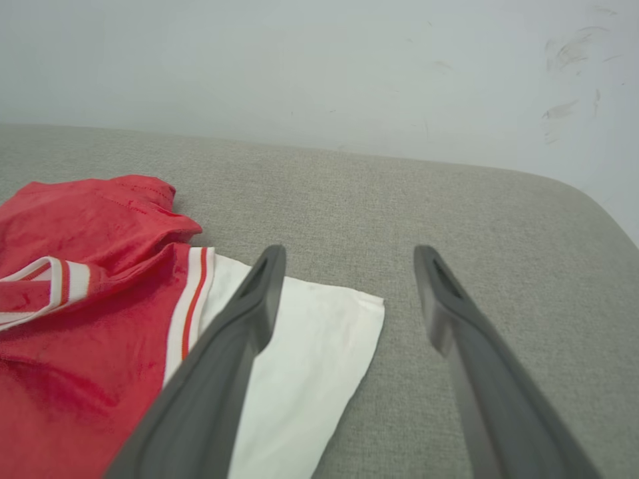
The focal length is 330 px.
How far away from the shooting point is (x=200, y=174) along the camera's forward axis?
0.338m

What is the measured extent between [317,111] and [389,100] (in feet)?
0.404

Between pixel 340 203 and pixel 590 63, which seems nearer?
pixel 340 203

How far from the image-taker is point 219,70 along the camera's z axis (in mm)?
542

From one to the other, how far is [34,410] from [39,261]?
0.273ft

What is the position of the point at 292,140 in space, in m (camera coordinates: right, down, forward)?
(-0.049, -0.184, 0.605)

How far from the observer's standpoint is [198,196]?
30.7 cm

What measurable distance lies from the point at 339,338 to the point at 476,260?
138 millimetres

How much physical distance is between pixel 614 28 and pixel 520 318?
1.627ft

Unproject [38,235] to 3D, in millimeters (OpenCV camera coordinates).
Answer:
(-181, -3, 216)

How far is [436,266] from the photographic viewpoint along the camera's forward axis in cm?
9.6

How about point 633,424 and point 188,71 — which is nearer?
point 633,424

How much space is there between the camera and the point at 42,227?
22.1cm

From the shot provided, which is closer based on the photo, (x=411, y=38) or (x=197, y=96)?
(x=411, y=38)

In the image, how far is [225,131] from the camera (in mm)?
613

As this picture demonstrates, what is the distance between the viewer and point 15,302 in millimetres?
181

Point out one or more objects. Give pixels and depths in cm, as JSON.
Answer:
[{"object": "wall", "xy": [253, 59], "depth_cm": 52.3}]

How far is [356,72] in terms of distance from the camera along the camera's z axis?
1.677 ft
